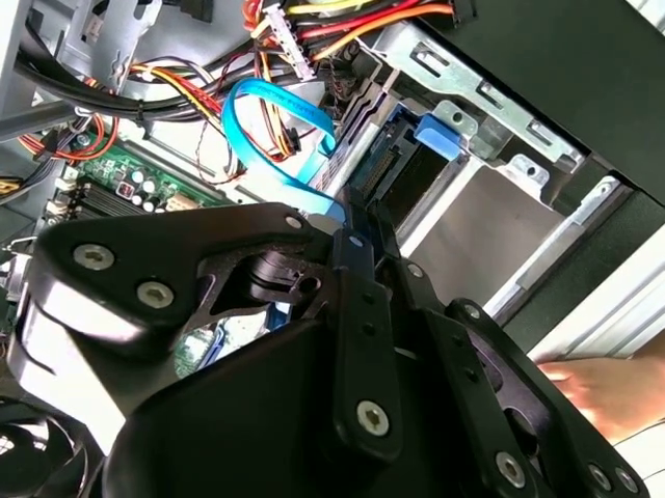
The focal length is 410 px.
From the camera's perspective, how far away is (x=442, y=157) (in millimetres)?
154

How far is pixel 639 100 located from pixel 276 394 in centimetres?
14.0

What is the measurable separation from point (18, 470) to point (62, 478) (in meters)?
0.030

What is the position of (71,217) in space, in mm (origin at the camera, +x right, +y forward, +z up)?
(-188, 295, 22)

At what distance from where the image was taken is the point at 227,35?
0.879 ft

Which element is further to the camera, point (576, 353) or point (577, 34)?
point (576, 353)

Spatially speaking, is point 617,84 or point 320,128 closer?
point 617,84

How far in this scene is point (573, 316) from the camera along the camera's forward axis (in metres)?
0.378

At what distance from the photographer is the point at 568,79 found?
0.124m

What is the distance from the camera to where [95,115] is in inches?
10.13

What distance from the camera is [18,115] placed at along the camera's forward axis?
211mm

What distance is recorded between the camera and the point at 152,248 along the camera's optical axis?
0.259 feet

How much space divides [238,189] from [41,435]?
25.0 cm

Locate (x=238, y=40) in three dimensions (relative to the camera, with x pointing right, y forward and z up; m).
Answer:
(-0.061, 0.270, 0.136)

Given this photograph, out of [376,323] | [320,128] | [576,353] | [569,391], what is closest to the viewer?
[376,323]

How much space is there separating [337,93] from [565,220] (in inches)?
6.18

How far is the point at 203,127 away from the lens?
0.289 m

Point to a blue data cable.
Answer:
(275,113)
